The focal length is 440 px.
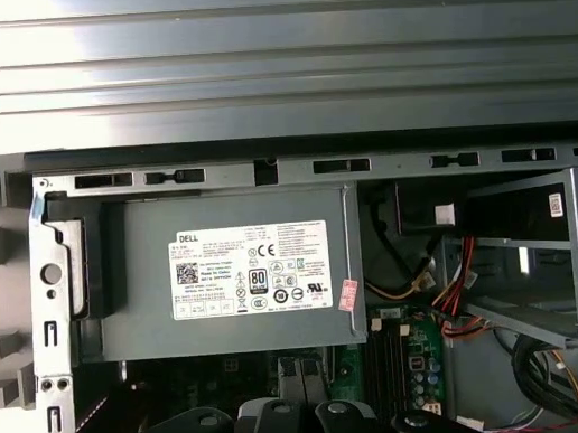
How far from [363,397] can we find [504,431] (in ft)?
0.391

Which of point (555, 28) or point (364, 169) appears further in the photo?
point (555, 28)

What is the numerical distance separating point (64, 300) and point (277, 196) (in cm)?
10.9

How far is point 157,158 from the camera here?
0.666 ft

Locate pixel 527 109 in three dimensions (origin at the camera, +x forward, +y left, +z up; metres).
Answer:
(0.393, -0.208, 0.094)

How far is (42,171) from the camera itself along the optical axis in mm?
199

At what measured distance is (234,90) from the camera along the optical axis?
1.233ft

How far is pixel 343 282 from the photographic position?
0.218 m

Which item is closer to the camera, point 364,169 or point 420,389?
point 364,169

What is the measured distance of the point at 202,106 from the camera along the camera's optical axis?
14.71 inches

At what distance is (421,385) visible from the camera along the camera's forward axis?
0.356m

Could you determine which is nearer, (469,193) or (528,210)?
(528,210)

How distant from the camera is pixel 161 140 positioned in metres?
0.370

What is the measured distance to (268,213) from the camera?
0.217 m

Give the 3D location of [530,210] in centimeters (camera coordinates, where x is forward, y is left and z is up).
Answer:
(26.3, -14.1, 0.3)

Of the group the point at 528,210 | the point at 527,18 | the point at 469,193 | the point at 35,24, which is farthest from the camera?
the point at 527,18

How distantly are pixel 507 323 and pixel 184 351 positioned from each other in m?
0.202

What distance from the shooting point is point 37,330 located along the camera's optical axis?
0.193 meters

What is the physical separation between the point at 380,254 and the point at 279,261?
0.174 metres

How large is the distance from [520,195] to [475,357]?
0.550ft

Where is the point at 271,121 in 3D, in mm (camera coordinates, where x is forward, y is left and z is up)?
(377, 15, 81)

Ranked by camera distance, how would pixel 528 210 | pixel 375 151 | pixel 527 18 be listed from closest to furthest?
pixel 375 151, pixel 528 210, pixel 527 18

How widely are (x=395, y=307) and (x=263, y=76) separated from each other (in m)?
0.222
